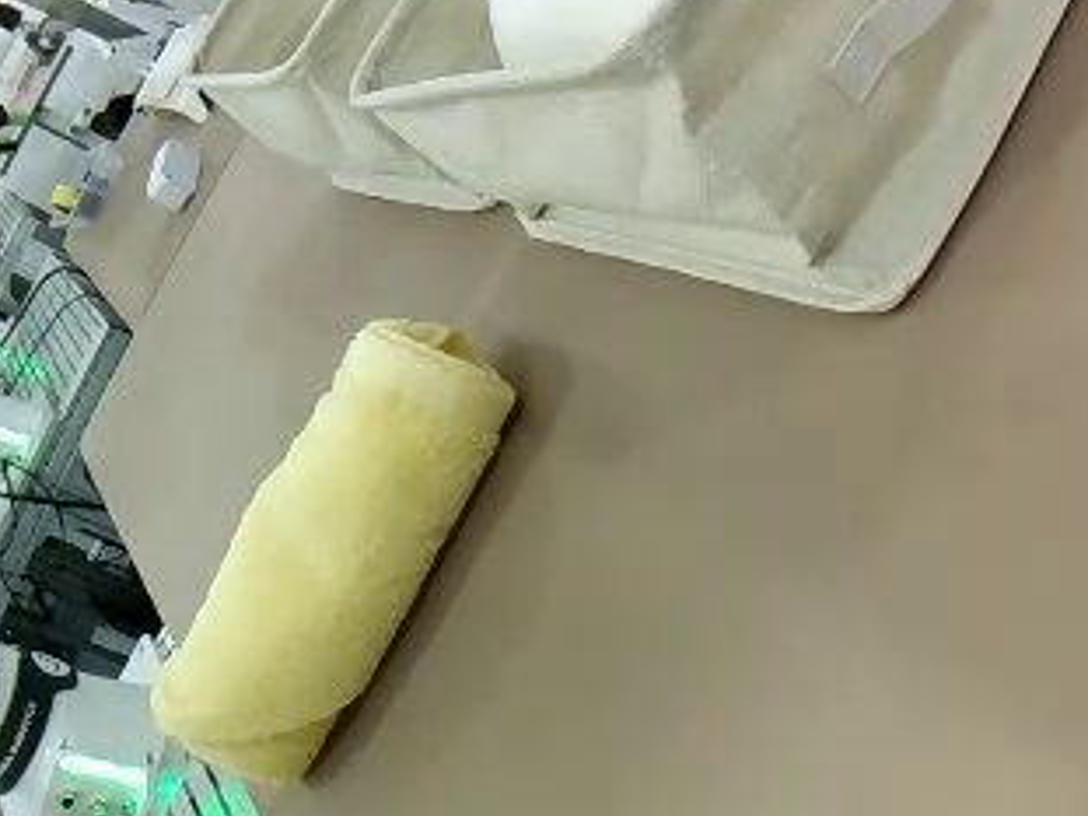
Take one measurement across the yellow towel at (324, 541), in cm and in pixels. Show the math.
Actual span ≈ 8.1 cm
Edge pixels: (254, 503), (414, 590)
Span in pixels = √((414 − 254)² + (590 − 503)²) = 182 px
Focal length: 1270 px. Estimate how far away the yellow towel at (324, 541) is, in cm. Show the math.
Distance = focal length × actual span ÷ span in pixels = 1270 × 8.1 ÷ 182 = 56.5 cm
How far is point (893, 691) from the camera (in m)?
0.348
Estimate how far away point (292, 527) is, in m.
0.550
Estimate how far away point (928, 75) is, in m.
0.378
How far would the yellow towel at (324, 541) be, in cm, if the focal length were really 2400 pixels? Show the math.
Distance = focal length × actual span ÷ span in pixels = 2400 × 8.1 ÷ 182 = 106.8 cm
